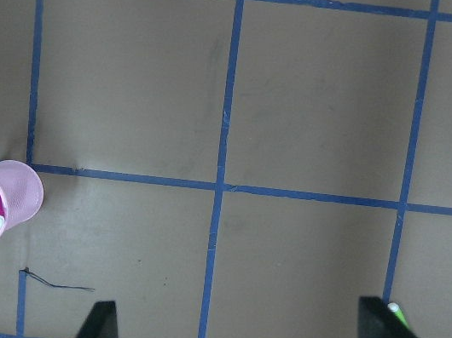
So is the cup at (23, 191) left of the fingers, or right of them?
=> Left
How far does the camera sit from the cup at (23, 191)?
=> ~46.0 cm
